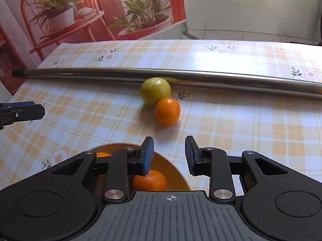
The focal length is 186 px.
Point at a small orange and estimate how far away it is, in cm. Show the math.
Position in the image: (168, 111)
Endpoints: (168, 97), (168, 126)
Apparent size = 126 − 97 = 29 px
Actual size ≈ 3.9 cm
Distance = focal length × actual size ÷ apparent size = 186 × 3.9 ÷ 29 = 25.0 cm
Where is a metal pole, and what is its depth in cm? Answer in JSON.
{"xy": [202, 78], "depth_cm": 28.2}
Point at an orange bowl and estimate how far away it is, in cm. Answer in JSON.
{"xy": [175, 168], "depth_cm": 18.9}
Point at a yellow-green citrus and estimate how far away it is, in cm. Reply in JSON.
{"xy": [156, 91], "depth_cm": 26.7}
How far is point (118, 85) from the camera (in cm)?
34.6
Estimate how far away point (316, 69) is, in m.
0.273
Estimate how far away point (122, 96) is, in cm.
32.3
